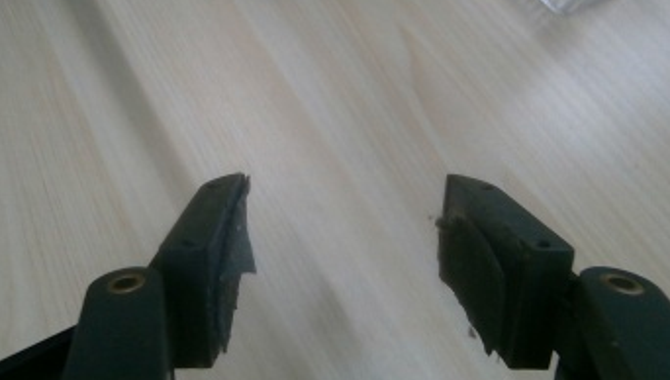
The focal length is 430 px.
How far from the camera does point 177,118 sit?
164 mm

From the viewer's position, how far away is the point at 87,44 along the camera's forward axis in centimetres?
16.7

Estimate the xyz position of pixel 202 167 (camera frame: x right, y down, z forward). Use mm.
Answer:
(-51, -9, 159)

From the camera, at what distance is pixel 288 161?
0.169 meters

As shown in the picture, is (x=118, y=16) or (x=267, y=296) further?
(x=118, y=16)

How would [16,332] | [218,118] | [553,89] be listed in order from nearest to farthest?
[16,332]
[218,118]
[553,89]

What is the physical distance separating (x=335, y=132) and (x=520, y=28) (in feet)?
0.418

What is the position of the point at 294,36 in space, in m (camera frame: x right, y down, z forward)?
(-0.019, -0.071, 0.193)

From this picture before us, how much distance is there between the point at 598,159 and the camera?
208mm

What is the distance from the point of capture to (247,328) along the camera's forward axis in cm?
14.2

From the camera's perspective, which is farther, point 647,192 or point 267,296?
point 647,192

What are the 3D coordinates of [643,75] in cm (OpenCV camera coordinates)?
(16.6, -6.2, 23.9)

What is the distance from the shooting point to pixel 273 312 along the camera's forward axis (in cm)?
14.6

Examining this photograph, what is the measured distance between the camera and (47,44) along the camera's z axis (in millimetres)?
162

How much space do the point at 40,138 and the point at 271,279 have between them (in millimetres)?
100

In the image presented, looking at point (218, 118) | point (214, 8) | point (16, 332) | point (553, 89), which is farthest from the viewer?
point (553, 89)

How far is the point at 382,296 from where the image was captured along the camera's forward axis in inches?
6.20

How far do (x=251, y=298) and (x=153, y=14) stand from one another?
130 millimetres

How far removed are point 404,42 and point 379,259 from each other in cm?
11.0

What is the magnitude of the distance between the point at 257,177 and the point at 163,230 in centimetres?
4.0

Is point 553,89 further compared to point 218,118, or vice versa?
point 553,89

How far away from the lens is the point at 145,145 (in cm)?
15.7

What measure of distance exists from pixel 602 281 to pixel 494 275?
0.053 ft
